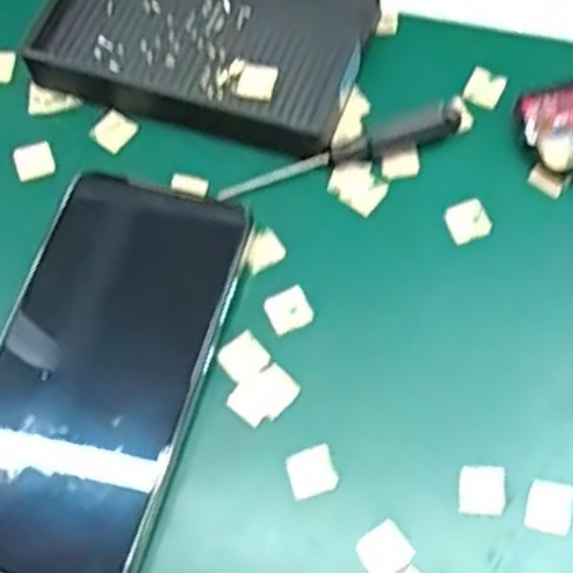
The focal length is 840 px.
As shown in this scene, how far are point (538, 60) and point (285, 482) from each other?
222mm

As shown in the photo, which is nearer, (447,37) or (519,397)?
(519,397)

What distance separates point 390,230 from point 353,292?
34 mm

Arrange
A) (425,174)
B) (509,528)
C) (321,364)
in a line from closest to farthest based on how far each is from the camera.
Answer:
(509,528) → (321,364) → (425,174)

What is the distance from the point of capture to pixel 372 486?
304 mm

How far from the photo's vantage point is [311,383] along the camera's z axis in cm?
32.4

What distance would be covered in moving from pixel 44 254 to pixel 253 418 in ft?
0.356

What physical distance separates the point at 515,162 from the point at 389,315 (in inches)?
3.64

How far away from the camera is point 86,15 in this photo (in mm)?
391

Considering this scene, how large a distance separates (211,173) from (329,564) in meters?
0.173

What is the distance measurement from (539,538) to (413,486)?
0.162ft

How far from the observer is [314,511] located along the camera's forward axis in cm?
30.3

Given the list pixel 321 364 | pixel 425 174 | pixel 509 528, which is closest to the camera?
pixel 509 528

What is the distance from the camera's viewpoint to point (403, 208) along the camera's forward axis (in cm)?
35.7

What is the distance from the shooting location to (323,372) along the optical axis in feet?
1.067

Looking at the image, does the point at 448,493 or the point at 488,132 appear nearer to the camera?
the point at 448,493

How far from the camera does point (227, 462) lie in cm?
31.4

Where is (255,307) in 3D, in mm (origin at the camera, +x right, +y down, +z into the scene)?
(-12, 9, 342)

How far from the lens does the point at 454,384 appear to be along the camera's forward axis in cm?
31.9

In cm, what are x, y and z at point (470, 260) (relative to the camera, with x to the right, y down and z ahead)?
(7.7, -1.1, 34.5)

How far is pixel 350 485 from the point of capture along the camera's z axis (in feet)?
1.001

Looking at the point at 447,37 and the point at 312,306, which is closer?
the point at 312,306

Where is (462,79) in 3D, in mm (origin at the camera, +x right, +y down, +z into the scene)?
(81, -95, 383)
